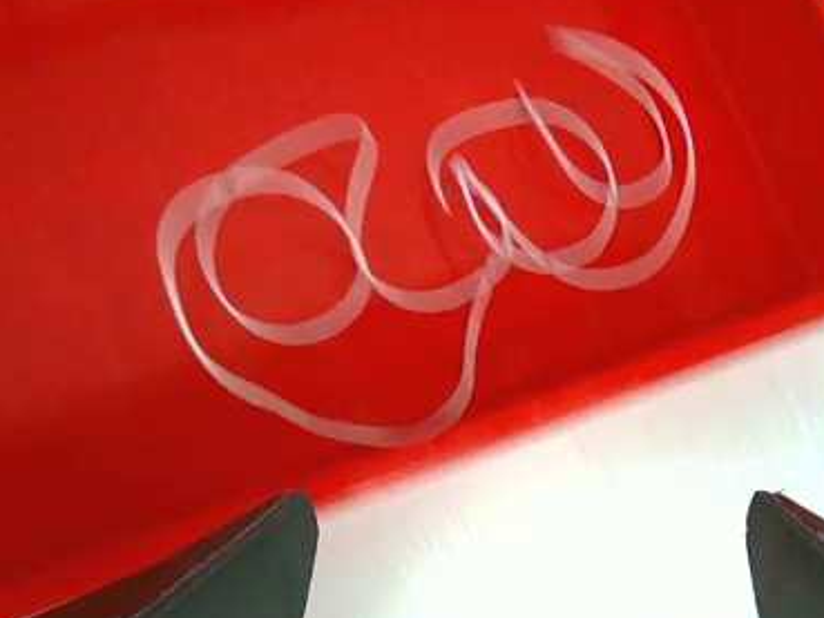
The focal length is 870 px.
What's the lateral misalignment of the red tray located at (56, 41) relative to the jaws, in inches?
For the red tray located at (56, 41): 7.4 inches left.
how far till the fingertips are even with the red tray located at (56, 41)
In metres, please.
0.274 metres along the approach axis.
